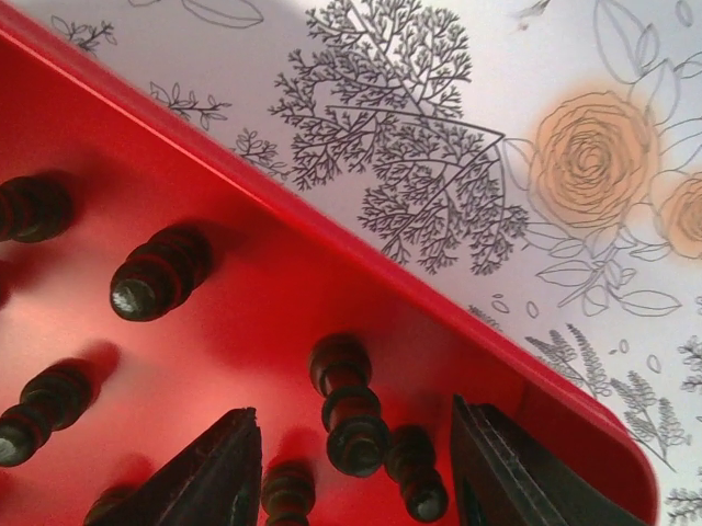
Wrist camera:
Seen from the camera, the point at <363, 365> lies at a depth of 5.0 inches.
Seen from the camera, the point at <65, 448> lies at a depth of 5.1 inches.
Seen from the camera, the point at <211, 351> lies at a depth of 5.1 inches.
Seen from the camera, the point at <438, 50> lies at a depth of 4.9 inches.
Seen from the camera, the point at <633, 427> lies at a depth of 6.0 inches.
